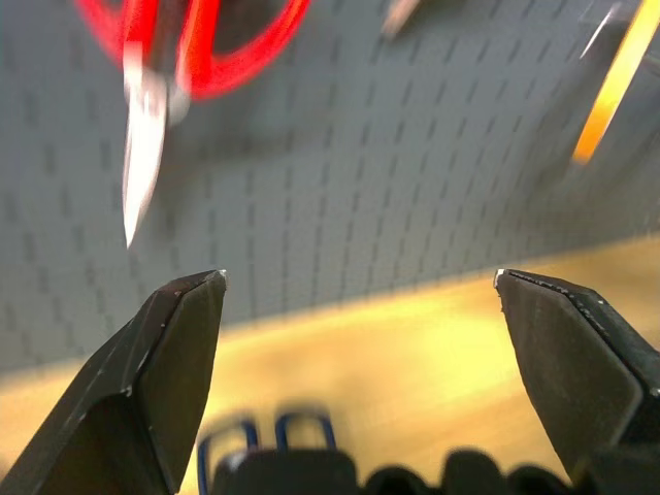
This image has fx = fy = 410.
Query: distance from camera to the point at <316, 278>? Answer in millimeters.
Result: 370
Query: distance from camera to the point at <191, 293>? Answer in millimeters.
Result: 83
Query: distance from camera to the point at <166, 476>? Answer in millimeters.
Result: 69
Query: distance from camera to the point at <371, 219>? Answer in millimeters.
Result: 345
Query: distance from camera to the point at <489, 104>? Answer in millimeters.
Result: 310
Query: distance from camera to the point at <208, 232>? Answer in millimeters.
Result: 294
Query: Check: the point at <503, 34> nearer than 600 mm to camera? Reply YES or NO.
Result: YES
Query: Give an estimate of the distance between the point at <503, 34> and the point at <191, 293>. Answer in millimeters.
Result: 290
